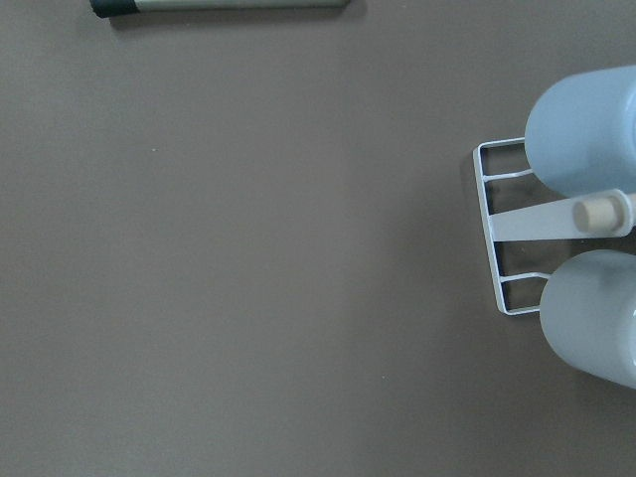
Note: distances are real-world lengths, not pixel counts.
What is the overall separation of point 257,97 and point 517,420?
32.2 cm

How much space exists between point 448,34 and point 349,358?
26.6 cm

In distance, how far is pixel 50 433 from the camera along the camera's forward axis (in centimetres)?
37.1

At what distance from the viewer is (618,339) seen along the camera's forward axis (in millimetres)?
226

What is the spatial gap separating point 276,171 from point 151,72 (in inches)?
5.17

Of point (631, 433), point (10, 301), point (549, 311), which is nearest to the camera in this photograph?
point (549, 311)

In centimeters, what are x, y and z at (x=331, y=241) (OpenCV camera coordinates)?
(1.0, 0.1, 36.3)

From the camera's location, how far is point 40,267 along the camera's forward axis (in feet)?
1.23

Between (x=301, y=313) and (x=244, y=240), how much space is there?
73 mm

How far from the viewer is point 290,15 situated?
1.217 feet

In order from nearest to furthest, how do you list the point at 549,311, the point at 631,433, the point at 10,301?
the point at 549,311 → the point at 631,433 → the point at 10,301

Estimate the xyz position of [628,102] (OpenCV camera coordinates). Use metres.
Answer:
(0.143, -0.064, 0.212)

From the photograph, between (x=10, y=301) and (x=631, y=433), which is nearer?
(x=631, y=433)

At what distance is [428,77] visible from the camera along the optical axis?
36.3cm

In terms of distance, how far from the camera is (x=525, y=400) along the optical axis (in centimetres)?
35.2

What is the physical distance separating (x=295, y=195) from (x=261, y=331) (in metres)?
0.11

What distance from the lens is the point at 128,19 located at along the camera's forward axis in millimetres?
377

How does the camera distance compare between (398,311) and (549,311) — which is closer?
(549,311)

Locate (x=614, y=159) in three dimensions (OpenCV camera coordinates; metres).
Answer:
(0.146, -0.040, 0.227)

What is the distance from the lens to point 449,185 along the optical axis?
360 millimetres

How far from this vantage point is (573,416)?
35.0 cm

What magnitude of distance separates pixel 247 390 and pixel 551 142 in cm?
27.5

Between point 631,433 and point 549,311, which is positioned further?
point 631,433
